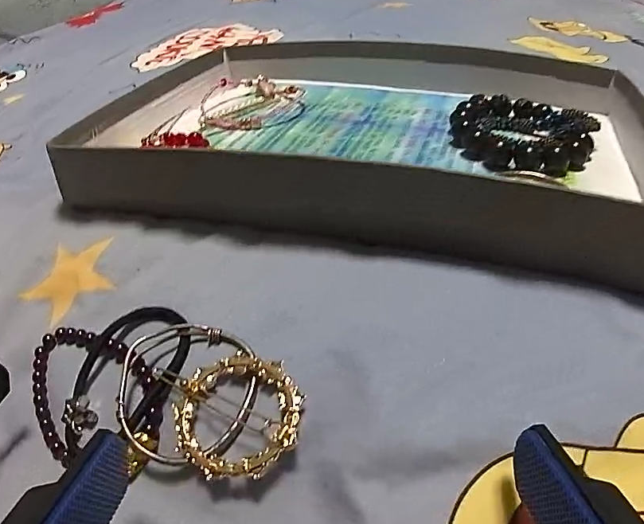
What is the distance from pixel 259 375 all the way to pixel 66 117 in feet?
1.144

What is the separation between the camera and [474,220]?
0.161m

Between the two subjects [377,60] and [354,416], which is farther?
[377,60]

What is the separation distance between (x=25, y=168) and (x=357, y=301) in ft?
0.919

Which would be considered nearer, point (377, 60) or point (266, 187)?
point (266, 187)

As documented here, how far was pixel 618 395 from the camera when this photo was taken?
12.8cm

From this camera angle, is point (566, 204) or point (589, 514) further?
point (566, 204)

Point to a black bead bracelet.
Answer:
(522, 130)

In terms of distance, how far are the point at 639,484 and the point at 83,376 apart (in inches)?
7.41

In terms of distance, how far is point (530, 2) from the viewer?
0.616 m

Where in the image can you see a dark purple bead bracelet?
(40,385)

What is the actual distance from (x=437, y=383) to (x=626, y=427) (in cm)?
6.2

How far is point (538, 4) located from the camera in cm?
60.9

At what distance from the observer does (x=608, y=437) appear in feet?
0.396

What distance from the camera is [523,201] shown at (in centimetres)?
15.0

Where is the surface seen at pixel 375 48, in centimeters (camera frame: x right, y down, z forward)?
(3.7, -15.1, 32.1)

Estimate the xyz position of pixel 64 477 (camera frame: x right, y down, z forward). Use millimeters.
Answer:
(-52, 42, 82)

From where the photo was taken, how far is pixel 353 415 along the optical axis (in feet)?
0.445

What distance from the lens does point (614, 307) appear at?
148mm

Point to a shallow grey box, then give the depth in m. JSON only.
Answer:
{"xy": [363, 225], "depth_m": 0.180}
